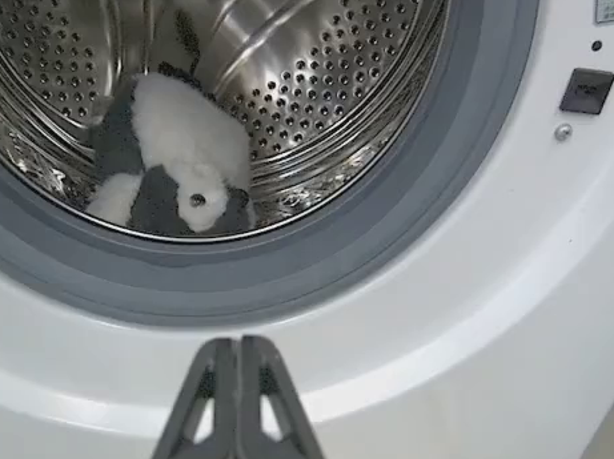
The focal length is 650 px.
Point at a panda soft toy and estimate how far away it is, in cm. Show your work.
Position in the image: (172, 154)
Opposite edges: (95, 150), (249, 150)
Size in the image = 249 - 95 = 154 px
Actual size ≈ 14.0 cm
Distance from the camera = focal length × actual size / size in the image = 650 × 14.0 / 154 = 59.1 cm
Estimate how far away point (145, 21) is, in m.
0.658
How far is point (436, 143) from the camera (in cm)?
34.8
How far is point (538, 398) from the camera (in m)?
0.427
